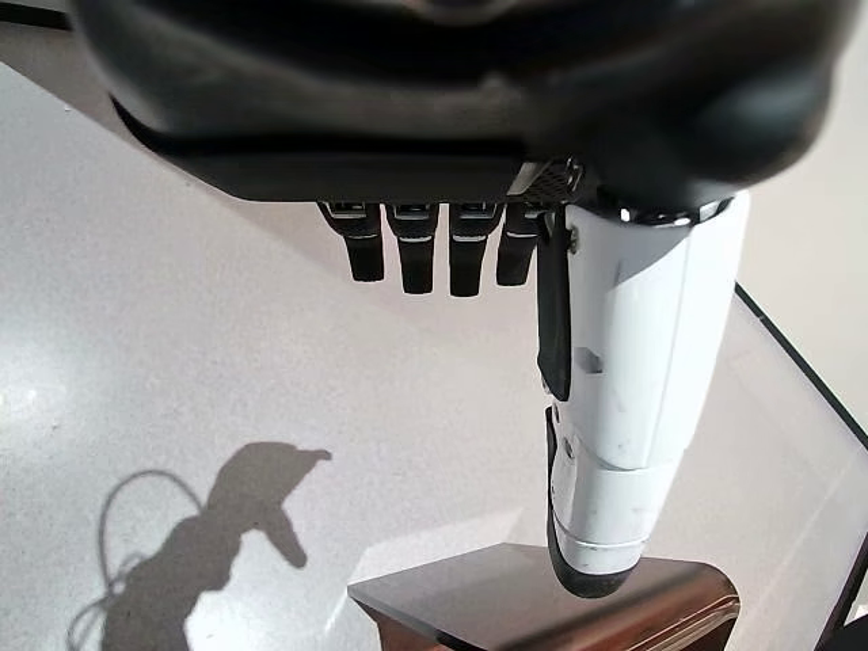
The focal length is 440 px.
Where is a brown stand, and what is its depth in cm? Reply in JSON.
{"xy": [676, 596], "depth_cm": 37.3}
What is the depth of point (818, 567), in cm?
98.7
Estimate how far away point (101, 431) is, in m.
0.547
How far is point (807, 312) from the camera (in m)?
1.390
